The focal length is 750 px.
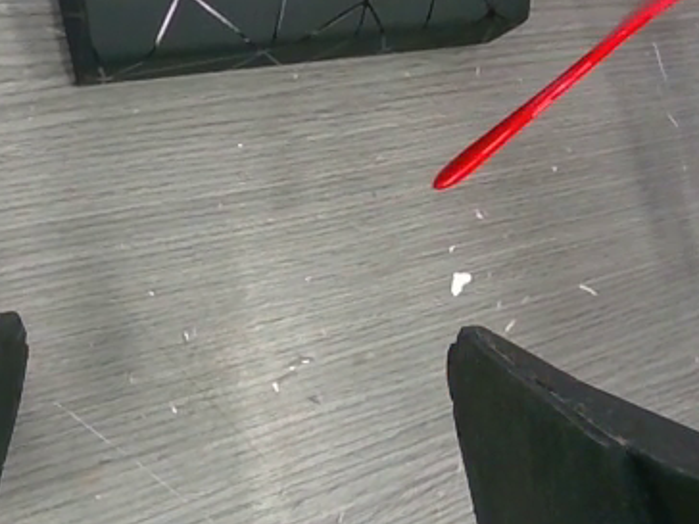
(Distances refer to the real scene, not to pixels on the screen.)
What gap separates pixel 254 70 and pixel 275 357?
9.4 centimetres

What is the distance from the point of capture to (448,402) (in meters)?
0.275

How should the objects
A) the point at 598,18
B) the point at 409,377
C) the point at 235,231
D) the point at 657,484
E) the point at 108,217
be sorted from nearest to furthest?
the point at 657,484, the point at 108,217, the point at 235,231, the point at 409,377, the point at 598,18

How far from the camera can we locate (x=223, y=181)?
236mm

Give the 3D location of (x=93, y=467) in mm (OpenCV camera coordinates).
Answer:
(-73, 59, 207)

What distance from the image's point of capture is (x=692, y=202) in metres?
0.355

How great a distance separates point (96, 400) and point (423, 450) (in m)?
0.117

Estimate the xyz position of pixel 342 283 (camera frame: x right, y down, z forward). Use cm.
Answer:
(-0.3, 0.7, 25.6)

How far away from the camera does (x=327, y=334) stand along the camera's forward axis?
25.1cm

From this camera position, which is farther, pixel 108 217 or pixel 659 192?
pixel 659 192

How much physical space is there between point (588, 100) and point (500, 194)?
0.066 m

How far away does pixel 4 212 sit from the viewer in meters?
0.199

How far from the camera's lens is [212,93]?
0.236 meters

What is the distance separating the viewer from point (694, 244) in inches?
13.89

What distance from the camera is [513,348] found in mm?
131

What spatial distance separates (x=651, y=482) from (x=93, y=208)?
0.566 ft

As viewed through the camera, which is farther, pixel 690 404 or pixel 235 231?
pixel 690 404

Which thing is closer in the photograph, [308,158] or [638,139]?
[308,158]

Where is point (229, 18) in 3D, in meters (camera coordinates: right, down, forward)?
(-0.034, -0.069, 0.208)

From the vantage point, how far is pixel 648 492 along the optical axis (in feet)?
0.270

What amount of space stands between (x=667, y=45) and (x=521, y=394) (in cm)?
28.9

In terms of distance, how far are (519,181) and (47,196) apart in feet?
0.589

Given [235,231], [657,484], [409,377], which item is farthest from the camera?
[409,377]
